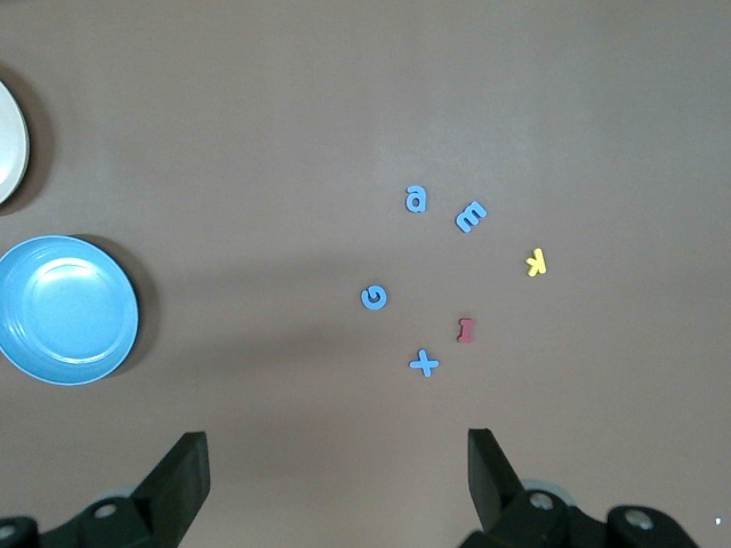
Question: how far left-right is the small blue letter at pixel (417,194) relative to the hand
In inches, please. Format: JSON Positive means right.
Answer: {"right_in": 3}

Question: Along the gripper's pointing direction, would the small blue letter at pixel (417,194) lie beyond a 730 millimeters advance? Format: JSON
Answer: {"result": false}

